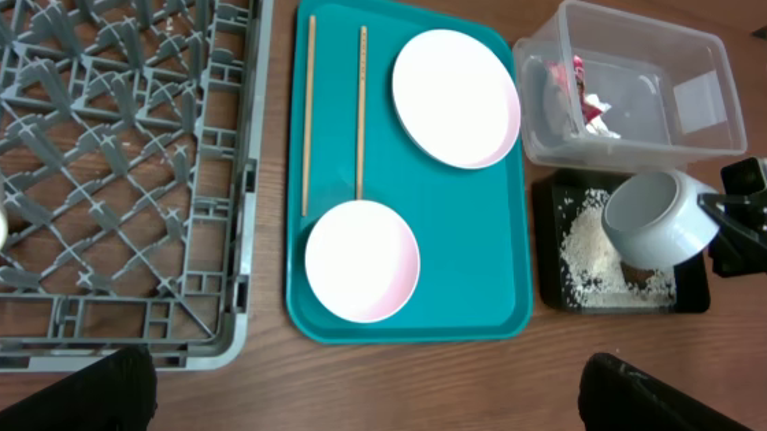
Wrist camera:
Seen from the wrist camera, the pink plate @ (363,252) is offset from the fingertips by 0.6 cm left.
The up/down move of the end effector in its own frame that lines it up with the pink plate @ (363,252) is 17.1 cm down.
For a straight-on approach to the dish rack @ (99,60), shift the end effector 25.4 cm left and 1.8 cm up.
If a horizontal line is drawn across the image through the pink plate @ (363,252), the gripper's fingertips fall below it.
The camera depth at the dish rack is 41.4 cm.
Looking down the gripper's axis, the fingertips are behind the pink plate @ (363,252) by 32.9 cm.
